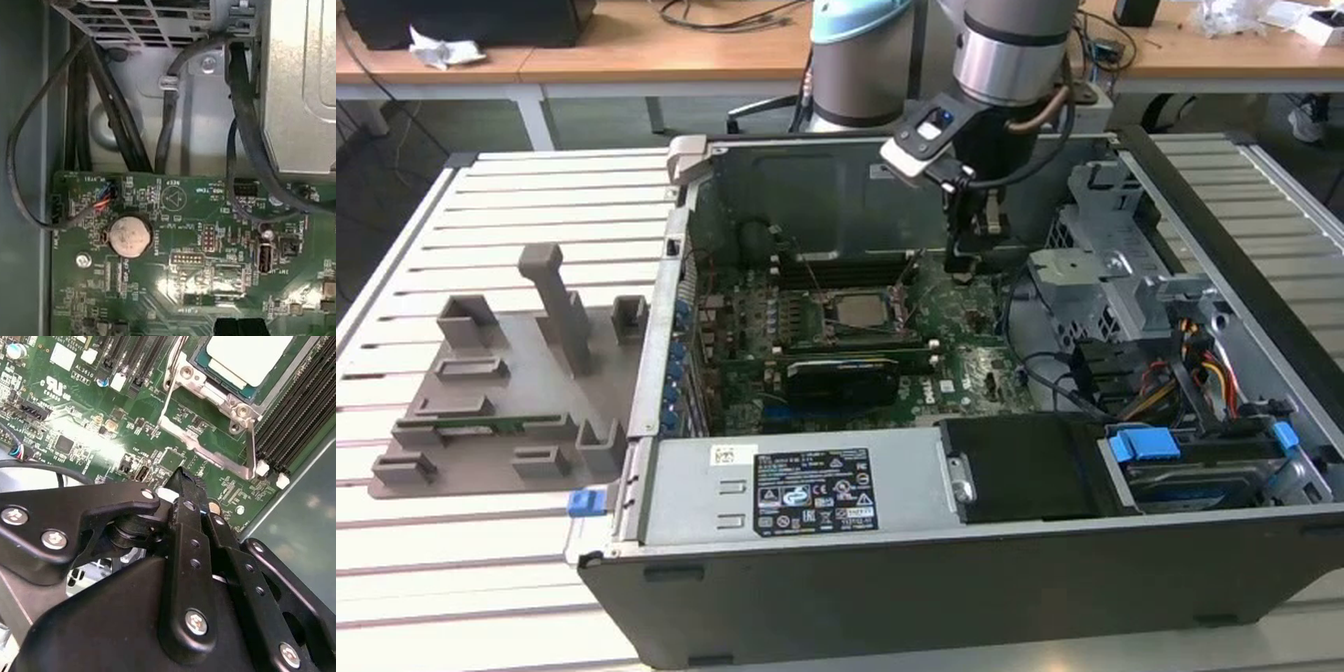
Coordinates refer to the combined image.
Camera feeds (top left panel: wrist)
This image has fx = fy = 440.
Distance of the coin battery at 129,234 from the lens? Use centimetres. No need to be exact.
Around 21 cm.
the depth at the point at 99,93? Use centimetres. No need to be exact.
Depth: 23 cm.
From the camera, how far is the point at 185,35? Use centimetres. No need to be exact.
The depth is 19 cm.
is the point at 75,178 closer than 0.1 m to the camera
nope
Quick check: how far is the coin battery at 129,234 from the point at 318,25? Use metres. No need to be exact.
Roughly 0.13 m.
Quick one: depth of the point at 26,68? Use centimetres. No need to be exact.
Close to 20 cm.
